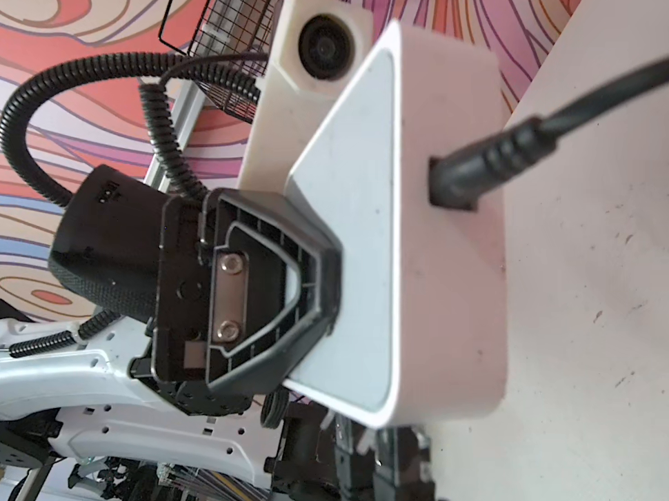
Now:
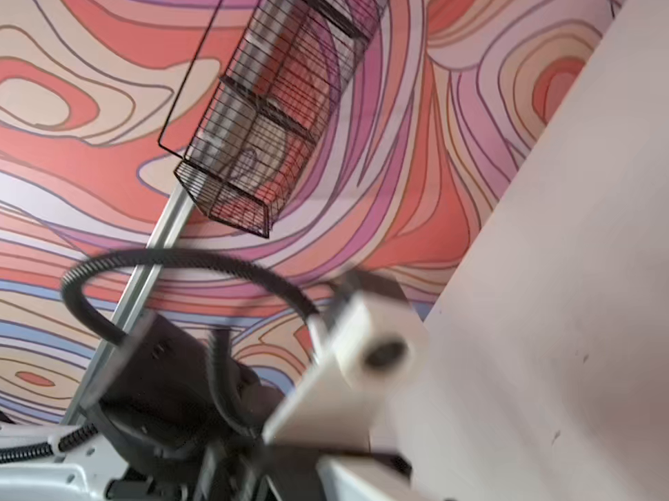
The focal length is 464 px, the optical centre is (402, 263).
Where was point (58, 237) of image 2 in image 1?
[61, 148]
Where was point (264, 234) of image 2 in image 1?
hidden
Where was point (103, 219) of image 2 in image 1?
[108, 128]
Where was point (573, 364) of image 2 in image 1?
[614, 246]
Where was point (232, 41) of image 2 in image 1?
out of view
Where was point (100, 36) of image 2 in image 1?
out of view
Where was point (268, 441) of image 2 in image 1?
moved
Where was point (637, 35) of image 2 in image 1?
out of view
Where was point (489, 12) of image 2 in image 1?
out of view
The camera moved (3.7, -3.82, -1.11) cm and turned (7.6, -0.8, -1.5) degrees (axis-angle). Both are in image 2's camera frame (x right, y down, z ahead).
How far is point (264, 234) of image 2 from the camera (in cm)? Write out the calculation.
In image 1: hidden, so can't triangulate
Estimated depth ≈ 66.5 cm
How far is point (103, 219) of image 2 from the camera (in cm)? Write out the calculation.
In image 1: (108, 128)
Lens distortion: small, but non-square pixels can throw off triangulation
Estimated depth ≈ 63.4 cm
